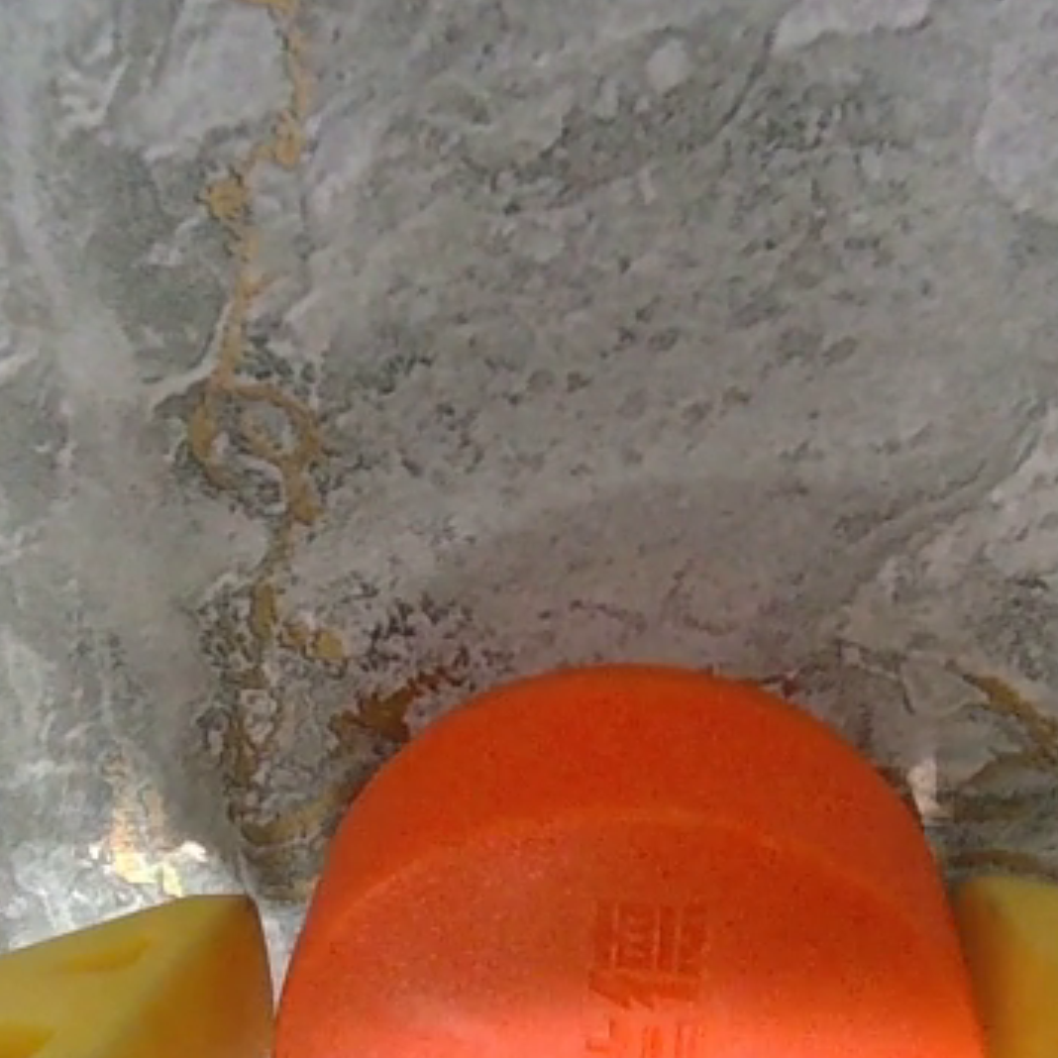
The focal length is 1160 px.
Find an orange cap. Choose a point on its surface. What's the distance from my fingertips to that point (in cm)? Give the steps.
Where the fingertips would meet: pixel (608, 943), depth ≈ 9.3 cm
Orange cap: pixel (628, 955), depth ≈ 7.5 cm
Forward = object depth − fingertip depth = 7.5 − 9.3 = -1.8 cm
Right of the fingertips ≈ 0.1 cm
Down from the fingertips ≈ -0.6 cm
Total distance = √(forward² + right² + down²) = √((-1.8)² + 0.1² + (-0.6)²) = 1.9 cm
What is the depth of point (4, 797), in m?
0.097
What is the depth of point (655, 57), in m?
0.072
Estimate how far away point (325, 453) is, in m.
0.084
